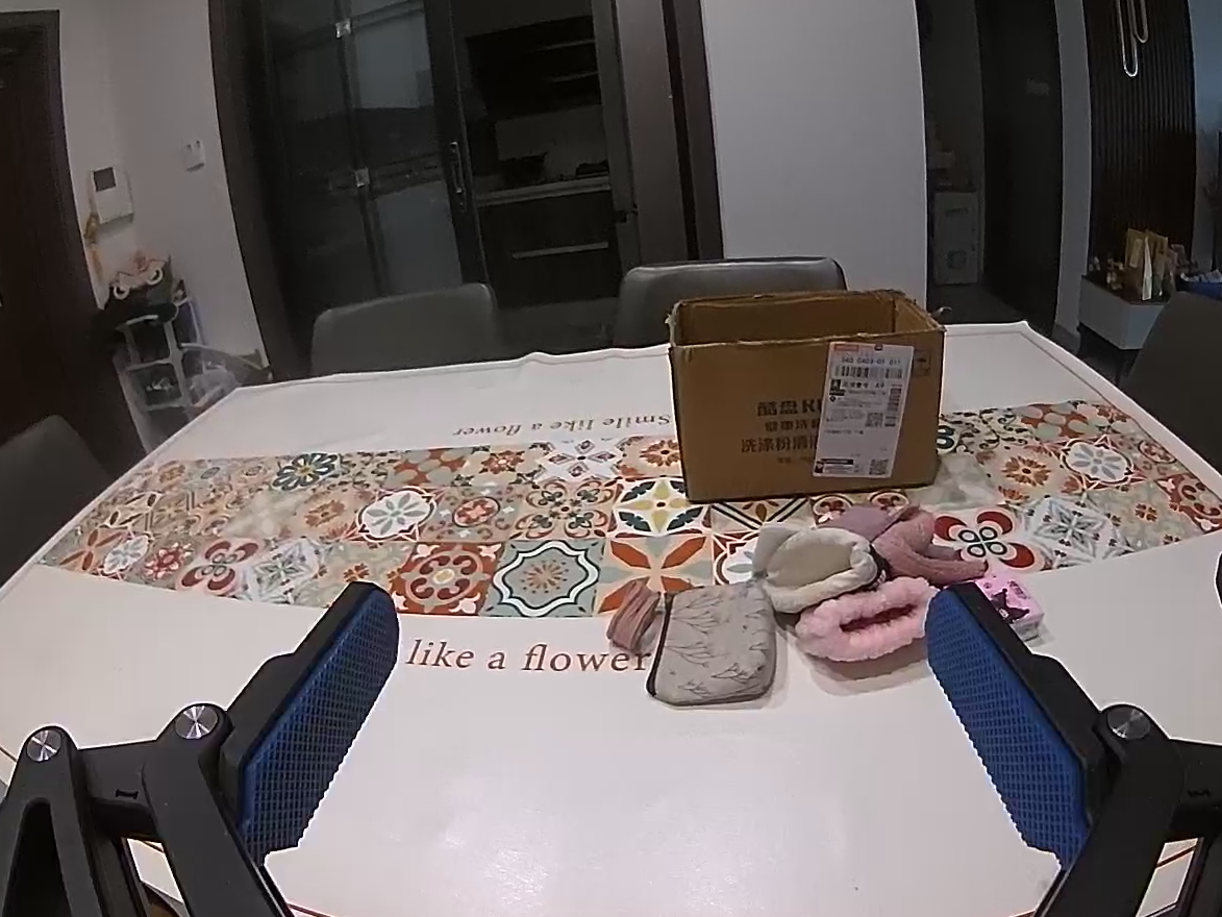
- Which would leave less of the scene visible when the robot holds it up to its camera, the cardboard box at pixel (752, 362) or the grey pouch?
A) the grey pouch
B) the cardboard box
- B)
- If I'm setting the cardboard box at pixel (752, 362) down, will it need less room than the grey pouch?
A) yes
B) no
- B)
